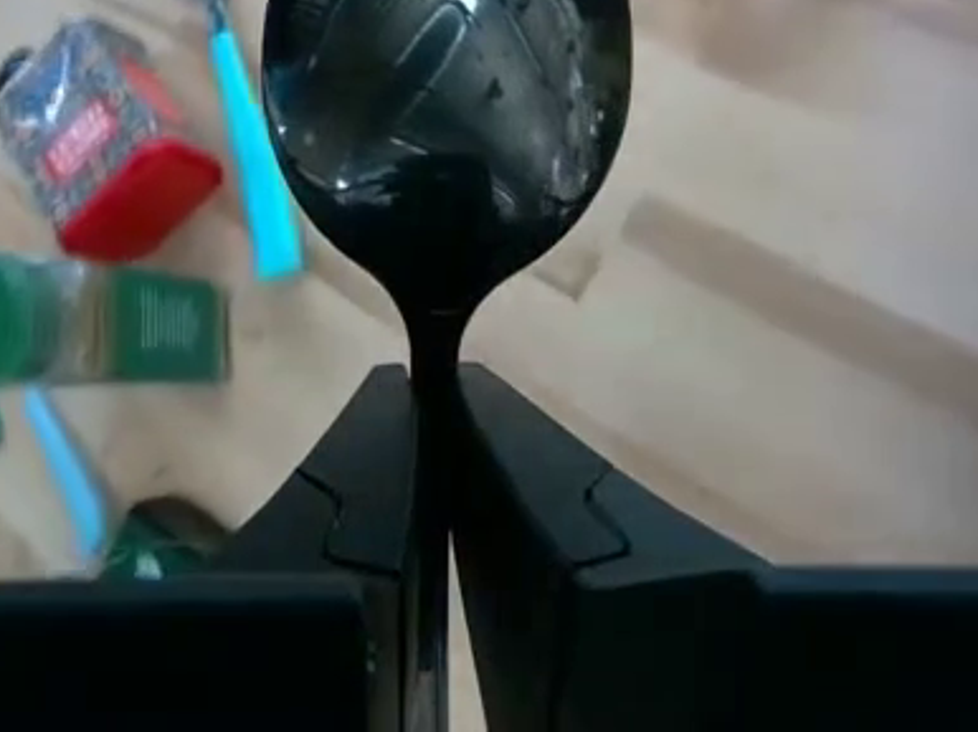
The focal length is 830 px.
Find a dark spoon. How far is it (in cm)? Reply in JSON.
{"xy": [447, 36], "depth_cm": 9.0}
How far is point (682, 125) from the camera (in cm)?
27.4
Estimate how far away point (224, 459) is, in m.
0.34
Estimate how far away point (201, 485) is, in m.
0.34
